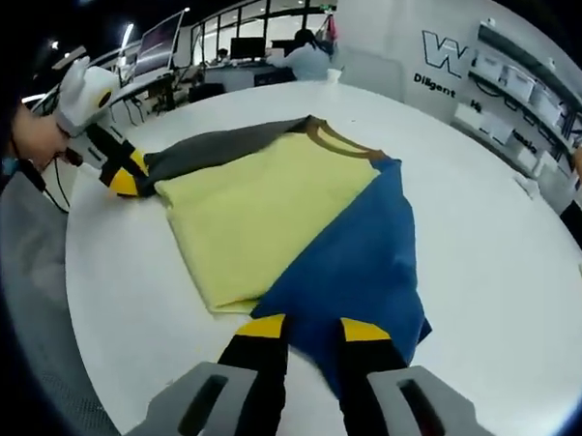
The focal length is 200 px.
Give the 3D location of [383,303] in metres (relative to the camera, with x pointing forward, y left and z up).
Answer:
(0.118, -0.061, -0.057)

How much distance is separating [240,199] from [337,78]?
892mm

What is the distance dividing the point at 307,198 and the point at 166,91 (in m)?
0.857

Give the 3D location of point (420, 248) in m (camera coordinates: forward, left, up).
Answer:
(0.173, -0.128, -0.030)

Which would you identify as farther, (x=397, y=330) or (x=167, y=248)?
(x=167, y=248)

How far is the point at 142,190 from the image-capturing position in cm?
20.9

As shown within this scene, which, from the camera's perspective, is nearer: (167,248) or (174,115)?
(167,248)

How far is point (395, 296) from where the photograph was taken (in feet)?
0.394

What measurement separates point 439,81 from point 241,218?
2.658m

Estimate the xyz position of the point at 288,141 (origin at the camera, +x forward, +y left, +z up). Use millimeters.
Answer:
(304, 5, 119)

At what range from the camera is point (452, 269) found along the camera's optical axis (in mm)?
155

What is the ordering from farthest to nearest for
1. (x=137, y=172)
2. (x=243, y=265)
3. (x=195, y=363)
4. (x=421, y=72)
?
(x=421, y=72) > (x=137, y=172) > (x=243, y=265) > (x=195, y=363)

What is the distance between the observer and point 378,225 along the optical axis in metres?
0.160

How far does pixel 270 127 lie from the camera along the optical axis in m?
0.327

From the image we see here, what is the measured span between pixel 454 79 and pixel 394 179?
2.519 metres

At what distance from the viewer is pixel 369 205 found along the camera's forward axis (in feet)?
0.575

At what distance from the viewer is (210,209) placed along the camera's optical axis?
188 mm

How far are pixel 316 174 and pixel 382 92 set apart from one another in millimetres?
1161

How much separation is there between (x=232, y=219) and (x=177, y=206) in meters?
0.065

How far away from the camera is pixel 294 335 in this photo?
0.381 ft

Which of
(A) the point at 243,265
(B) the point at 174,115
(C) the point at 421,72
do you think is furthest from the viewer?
(C) the point at 421,72

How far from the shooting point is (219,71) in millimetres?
1920

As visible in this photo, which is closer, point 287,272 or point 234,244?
point 287,272
